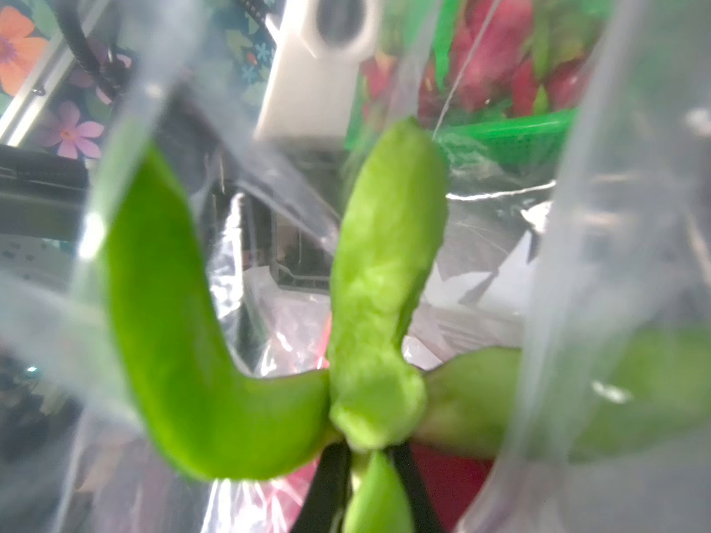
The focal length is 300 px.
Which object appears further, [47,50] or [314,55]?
[47,50]

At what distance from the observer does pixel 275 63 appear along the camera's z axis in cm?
11.1

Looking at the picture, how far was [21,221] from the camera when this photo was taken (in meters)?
0.208

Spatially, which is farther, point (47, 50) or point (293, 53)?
point (47, 50)

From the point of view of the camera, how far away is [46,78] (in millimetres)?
477

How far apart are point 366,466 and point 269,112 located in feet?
0.414

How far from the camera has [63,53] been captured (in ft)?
1.539

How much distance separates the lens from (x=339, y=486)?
0.226 feet

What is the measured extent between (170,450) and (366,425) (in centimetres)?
4.1

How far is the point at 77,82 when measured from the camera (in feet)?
1.650

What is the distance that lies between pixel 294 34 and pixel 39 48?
25.22 inches

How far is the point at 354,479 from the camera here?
0.073 m

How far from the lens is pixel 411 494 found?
64 mm

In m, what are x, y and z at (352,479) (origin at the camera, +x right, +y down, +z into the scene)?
(-0.001, 0.048, 0.073)

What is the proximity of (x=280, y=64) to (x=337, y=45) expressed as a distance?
2.3 cm

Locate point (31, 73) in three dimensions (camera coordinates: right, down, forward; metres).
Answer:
(-0.510, -0.284, 0.467)

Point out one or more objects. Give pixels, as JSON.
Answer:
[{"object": "clear bag", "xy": [609, 231]}]
